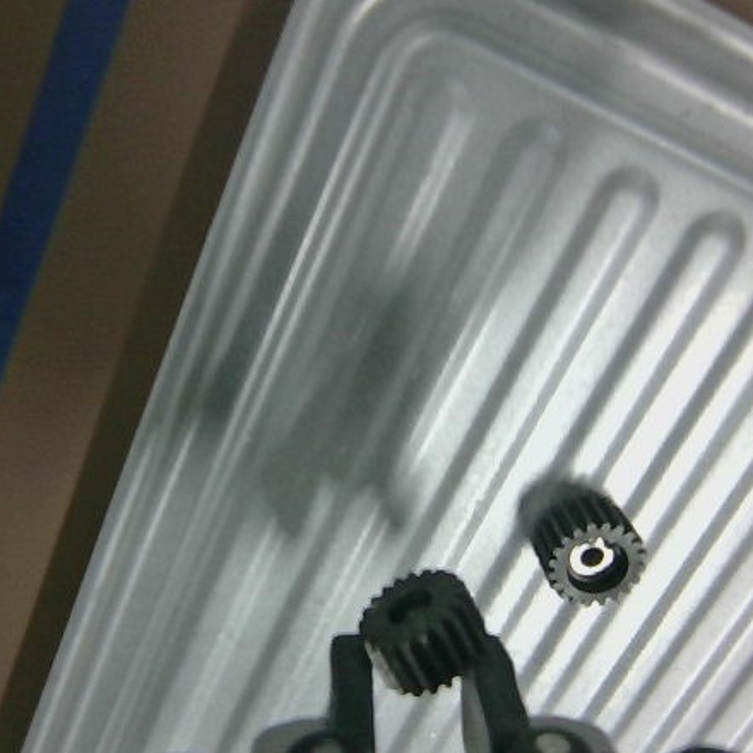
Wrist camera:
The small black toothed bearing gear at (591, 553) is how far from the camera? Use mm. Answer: Around 173mm
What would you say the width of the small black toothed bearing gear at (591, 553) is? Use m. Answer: Around 0.020m
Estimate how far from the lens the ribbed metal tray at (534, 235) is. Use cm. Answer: Around 15.6cm
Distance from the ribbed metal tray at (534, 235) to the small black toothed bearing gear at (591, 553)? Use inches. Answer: Around 2.7in
